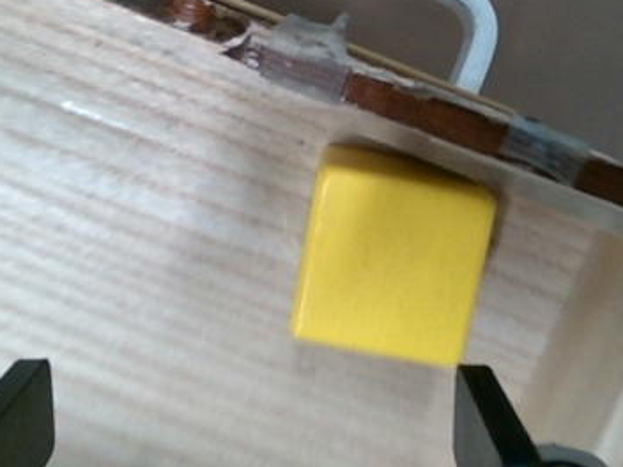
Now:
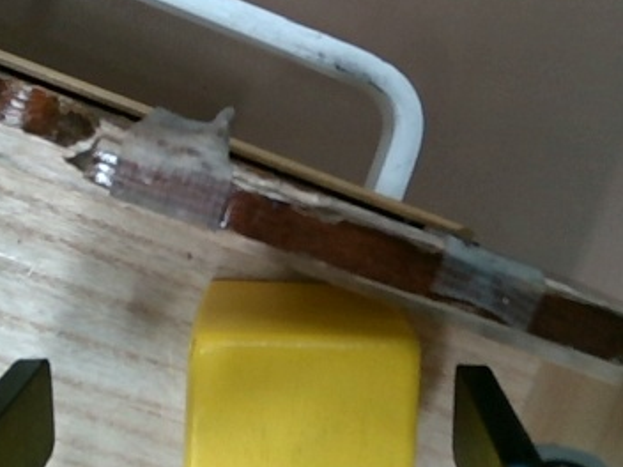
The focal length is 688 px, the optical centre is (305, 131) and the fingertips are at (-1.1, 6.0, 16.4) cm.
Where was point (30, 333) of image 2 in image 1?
[177, 200]
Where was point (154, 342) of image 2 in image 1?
[272, 210]
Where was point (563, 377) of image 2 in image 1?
[610, 249]
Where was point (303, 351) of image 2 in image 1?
[400, 196]
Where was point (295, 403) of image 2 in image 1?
[392, 232]
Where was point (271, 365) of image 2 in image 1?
[375, 203]
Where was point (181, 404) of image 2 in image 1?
[294, 259]
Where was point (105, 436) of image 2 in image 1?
[234, 283]
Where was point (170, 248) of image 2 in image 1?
[287, 135]
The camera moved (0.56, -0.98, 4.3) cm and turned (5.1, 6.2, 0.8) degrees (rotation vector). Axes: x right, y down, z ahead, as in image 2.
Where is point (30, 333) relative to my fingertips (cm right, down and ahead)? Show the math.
In image 1: (177, 200)
Lens distortion: small
Corrected for the turn = (177, 200) rotated by (-5.1, -6.2, -0.8) degrees = (97, 268)
Disparity in x = 97 − 30 = 67 px
Pixels from centre = 97 − 305 = -208 px
Depth = (focal length × move right − pixels from centre × move ahead) ÷ disparity = (688 × 0.56 − (-208) × 4.3) ÷ 67 = (385.28 − (-894.4)) ÷ 67 = 1279.68 ÷ 67 = 19.1 cm
Right of the camera = (x − centre x) × depth ÷ focal length = (30 − 305) × 19.1 ÷ 688 = -7.6 cm
Down from the camera = (y − centre y) × depth ÷ focal length = (333 − 131) × 19.1 ÷ 688 = 5.6 cm
Offset = (right, down, depth) − fingertips = (-7.6, 5.6, 19.1) − (-1.1, 6.0, 16.4) = (-6.5, -0.4, 2.7) cm
Would the fingertips close on that exact spot? no
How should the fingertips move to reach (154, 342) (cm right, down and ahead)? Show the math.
In image 1: (272, 210)
Lens distortion: small
Corrected for the turn = (272, 210) rotated by (-5.1, -6.2, -0.8) degrees = (197, 275)
Disparity in y = 275 − 342 = -67 px
Pixels from centre = 275 − 131 = 144 px
Depth = (focal length × move down − pixels from centre × move ahead) ÷ disparity = (688 × (-0.98) − 144 × 4.3) ÷ (-67) = (-674.24 − 619.2) ÷ (-67) = -1293.44 ÷ (-67) = 19.3 cm
Right of the camera = (x − centre x) × depth ÷ focal length = (154 − 305) × 19.3 ÷ 688 = -4.2 cm
Down from the camera = (y − centre y) × depth ÷ focal length = (342 − 131) × 19.3 ÷ 688 = 5.9 cm
Offset = (right, down, depth) − fingertips = (-4.2, 5.9, 19.3) − (-1.1, 6.0, 16.4) = (-3.1, -0.1, 2.9) cm
Would the fingertips close on that exact spot? no
